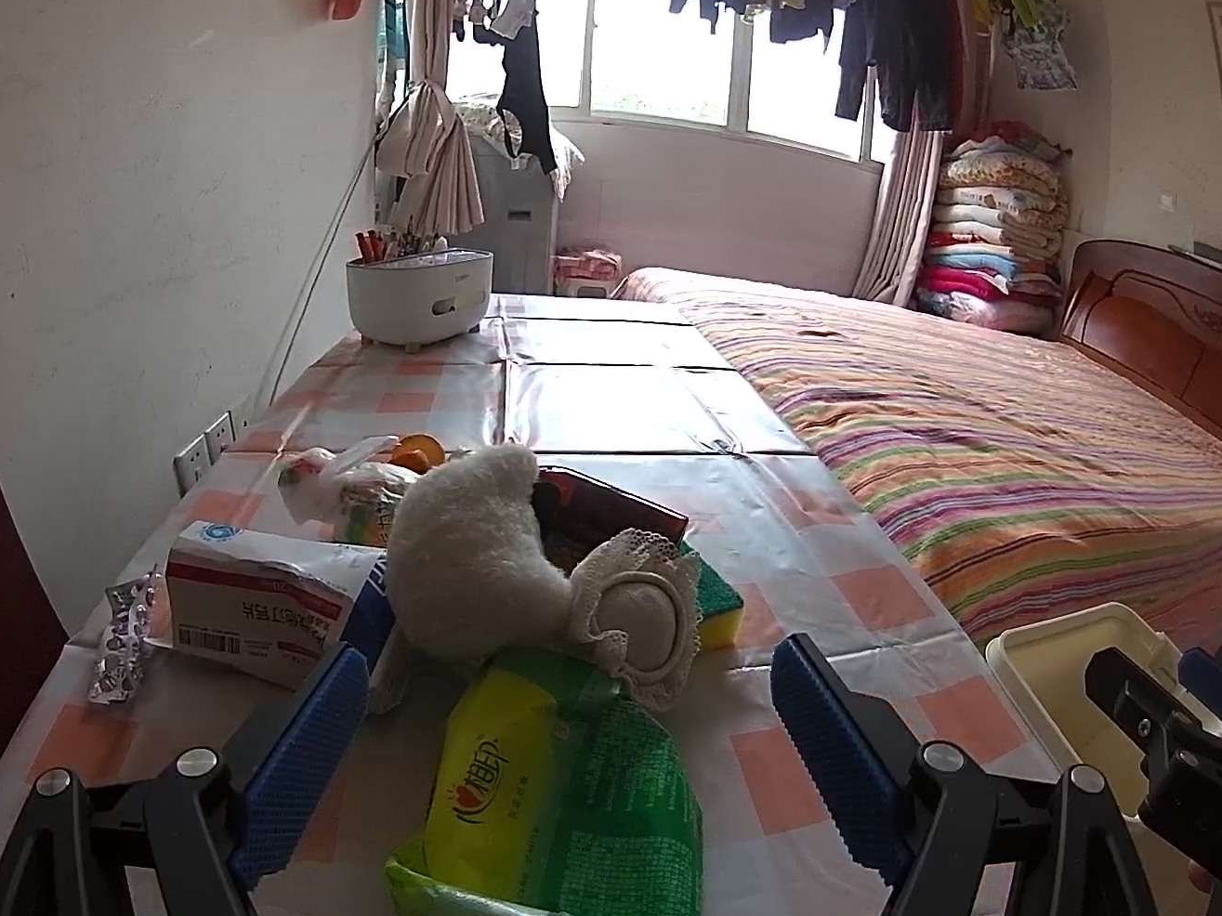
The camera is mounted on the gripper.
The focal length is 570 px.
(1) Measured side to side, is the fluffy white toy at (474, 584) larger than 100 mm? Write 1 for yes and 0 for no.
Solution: 0
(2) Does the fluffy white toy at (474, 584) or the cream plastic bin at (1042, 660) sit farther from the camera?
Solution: The cream plastic bin.
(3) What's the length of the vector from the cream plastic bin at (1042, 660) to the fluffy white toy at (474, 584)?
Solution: 387 mm.
